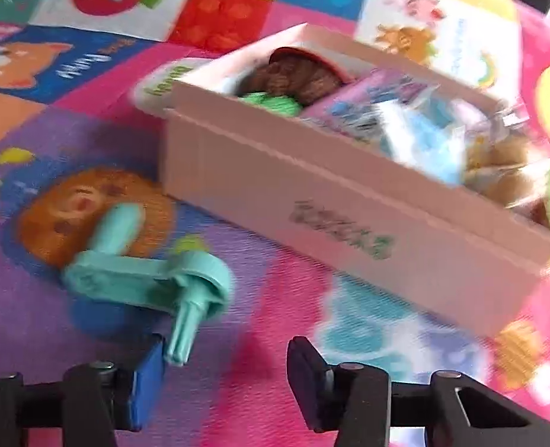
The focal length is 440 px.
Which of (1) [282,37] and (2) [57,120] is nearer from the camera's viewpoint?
(2) [57,120]

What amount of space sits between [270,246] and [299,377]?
0.370 ft

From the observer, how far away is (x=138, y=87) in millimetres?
345

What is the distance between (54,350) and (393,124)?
0.18 meters

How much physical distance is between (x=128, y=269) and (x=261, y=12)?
39.0 centimetres

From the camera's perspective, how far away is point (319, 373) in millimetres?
102

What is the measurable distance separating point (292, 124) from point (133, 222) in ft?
0.29

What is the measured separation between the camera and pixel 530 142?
0.22 meters

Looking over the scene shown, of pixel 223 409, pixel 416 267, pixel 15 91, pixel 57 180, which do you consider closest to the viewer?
pixel 223 409

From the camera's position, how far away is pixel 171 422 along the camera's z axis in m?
0.14

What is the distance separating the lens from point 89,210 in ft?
0.72

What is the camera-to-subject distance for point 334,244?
21.4cm

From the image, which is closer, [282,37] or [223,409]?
[223,409]

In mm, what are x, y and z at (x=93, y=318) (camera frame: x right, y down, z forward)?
(-75, 39, 170)

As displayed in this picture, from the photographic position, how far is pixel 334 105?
0.800 feet

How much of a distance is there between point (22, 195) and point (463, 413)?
0.23 metres

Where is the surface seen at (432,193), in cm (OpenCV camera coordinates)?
(6.8, -1.3, 18.2)

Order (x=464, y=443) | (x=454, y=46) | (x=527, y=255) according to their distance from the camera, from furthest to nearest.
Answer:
(x=454, y=46) → (x=527, y=255) → (x=464, y=443)

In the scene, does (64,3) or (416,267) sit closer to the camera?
(416,267)

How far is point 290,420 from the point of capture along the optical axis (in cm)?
15.5

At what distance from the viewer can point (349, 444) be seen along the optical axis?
0.214ft

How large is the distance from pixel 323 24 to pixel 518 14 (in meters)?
0.28

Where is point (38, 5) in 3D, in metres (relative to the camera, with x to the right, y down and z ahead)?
(-0.299, -0.291, 0.466)
